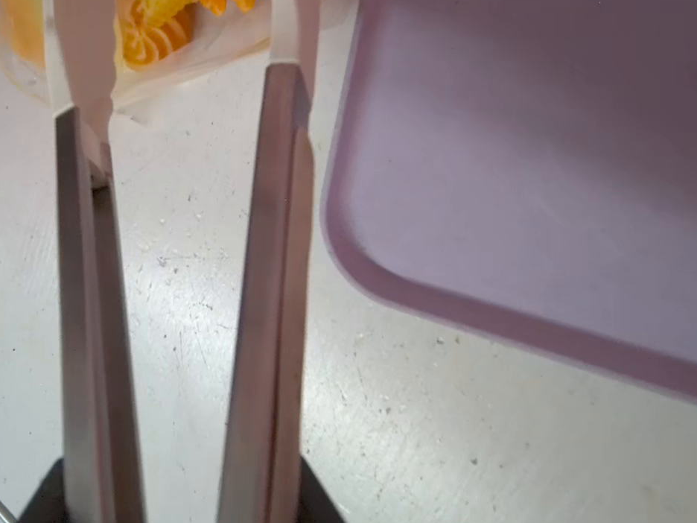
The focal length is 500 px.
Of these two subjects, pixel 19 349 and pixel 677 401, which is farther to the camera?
pixel 19 349

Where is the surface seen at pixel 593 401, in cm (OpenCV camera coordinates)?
(8.2, 4.5, 22.5)

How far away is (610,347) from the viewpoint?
22.0cm

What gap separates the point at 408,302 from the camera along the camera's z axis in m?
0.230

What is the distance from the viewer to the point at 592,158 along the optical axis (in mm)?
211

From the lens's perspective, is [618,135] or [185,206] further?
[185,206]

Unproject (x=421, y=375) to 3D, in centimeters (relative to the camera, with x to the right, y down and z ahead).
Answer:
(2.6, 4.3, 23.5)

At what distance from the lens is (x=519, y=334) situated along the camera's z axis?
0.224m

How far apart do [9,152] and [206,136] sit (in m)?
0.140

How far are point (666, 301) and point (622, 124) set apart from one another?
0.190 feet

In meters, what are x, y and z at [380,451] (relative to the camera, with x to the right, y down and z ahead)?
(0.010, 0.076, 0.244)

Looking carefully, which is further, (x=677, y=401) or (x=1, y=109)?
(x=1, y=109)

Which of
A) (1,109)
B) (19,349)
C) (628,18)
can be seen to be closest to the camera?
(628,18)

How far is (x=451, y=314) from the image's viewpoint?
8.97 inches

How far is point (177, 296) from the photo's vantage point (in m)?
0.253

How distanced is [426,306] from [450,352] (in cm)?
1.9

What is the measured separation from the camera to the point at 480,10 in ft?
0.683

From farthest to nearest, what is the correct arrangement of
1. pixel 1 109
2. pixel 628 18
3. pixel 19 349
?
pixel 19 349, pixel 1 109, pixel 628 18

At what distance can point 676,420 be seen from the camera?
0.727ft

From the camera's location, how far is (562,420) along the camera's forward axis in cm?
22.8

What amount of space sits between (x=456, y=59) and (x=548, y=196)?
0.058m

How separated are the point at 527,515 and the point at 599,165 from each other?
12.7 cm

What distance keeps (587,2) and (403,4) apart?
0.061 metres
